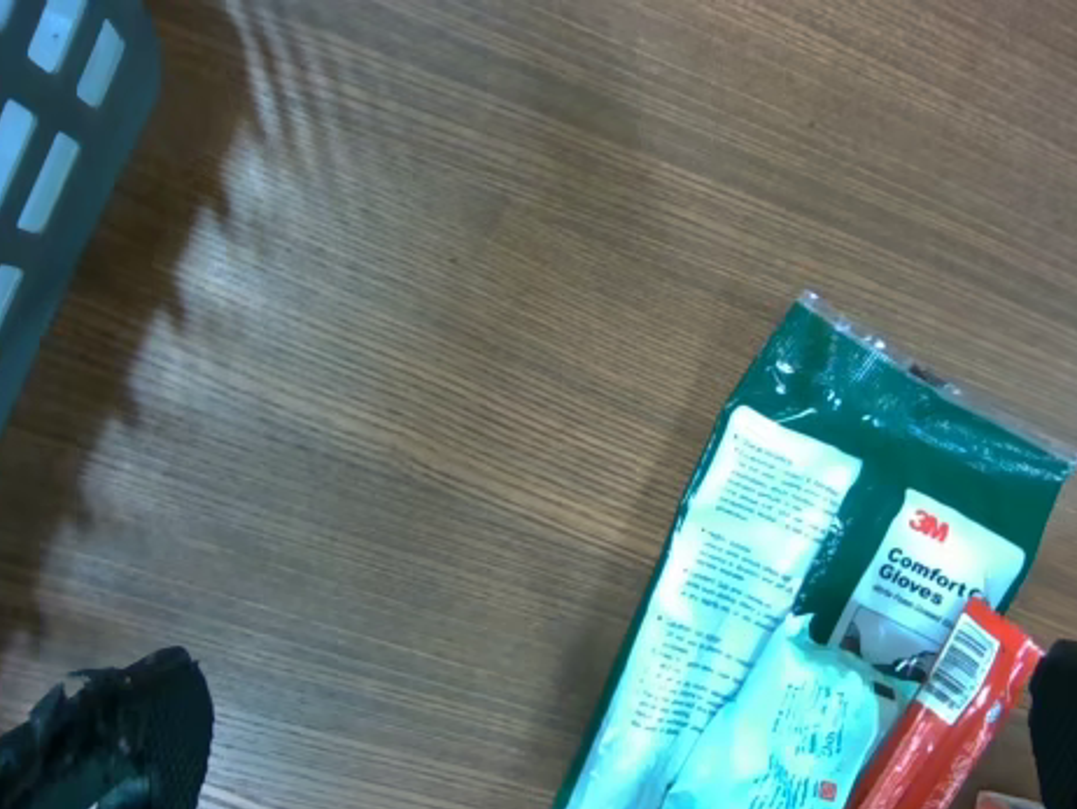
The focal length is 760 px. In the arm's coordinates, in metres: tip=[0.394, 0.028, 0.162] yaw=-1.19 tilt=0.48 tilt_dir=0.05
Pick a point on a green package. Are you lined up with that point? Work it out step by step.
Green package: at (866, 504)
Spot straight below the gripper: (554, 515)
Gap right in the image ≈ 0.110 m
Gap up in the image ≈ 0.004 m
Image right, in the arm's axes = (cos(yaw), sin(yaw)) = (cos(-1.19), sin(-1.19)) = (0.372, -0.928)
Image up, in the arm's axes = (-sin(yaw), cos(yaw)) = (0.928, 0.372)
Move = gap right × image right + gap up × image up = 0.110 × (0.372, -0.928) + 0.004 × (0.928, 0.372) = (0.045, -0.101) m
New position = tip + move = (0.394, 0.028) + (0.045, -0.101) = (0.439, -0.073) m
Distance to move = √(0.045² + (-0.101)²) = 0.111 m
Lined up (within 0.02 m)? 0.111 ≥ 0.02, so no
